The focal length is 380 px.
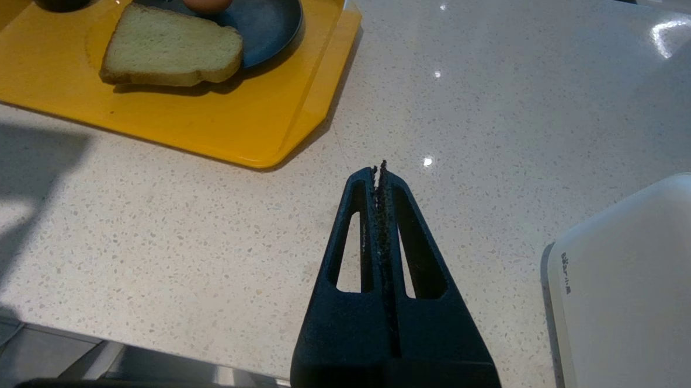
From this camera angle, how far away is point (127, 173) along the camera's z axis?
340 mm

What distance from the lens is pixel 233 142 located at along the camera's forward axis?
1.227ft

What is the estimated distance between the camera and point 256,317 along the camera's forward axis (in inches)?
11.67

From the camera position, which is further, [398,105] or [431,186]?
[398,105]

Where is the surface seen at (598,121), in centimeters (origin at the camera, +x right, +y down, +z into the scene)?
(28.4, -8.2, 42.5)

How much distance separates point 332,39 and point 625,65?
36.5cm

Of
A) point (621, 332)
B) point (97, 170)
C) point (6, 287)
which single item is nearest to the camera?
point (621, 332)

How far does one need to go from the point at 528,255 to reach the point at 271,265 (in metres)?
0.23

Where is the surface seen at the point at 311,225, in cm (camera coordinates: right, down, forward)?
(-3.1, 2.8, 33.3)

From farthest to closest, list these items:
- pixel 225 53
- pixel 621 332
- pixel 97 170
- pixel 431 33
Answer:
pixel 431 33, pixel 225 53, pixel 97 170, pixel 621 332

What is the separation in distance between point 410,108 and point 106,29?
0.36 metres

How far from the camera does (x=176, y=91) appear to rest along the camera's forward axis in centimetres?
39.8

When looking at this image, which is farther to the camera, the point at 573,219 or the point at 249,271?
the point at 573,219

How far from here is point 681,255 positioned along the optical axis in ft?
0.71

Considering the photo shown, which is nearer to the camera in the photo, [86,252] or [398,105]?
[86,252]

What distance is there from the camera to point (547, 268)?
0.33 m

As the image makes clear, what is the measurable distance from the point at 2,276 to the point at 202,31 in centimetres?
28.5

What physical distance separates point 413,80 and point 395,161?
0.11 meters

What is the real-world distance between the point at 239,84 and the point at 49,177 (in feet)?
0.66

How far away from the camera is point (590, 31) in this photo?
48.6cm

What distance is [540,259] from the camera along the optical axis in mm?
345

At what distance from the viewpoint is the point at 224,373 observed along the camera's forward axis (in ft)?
0.94

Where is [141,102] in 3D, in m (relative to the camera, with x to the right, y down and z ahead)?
(-0.213, -0.095, 0.387)
